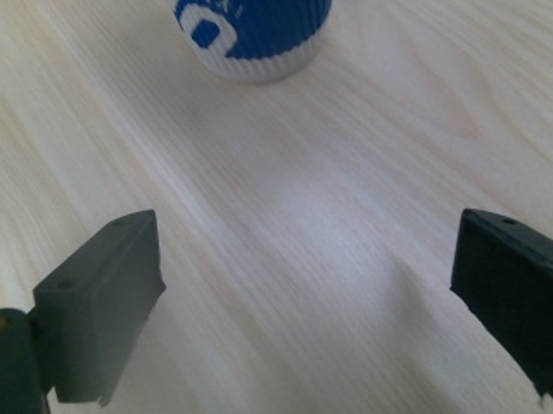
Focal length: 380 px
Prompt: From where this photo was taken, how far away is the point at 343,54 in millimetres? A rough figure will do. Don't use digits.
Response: One hundred fifty-five millimetres

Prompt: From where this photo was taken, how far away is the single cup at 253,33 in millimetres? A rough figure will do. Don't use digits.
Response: One hundred twenty-seven millimetres

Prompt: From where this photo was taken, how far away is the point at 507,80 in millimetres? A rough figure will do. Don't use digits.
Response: One hundred forty-eight millimetres

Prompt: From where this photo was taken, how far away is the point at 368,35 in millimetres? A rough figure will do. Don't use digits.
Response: One hundred fifty-eight millimetres

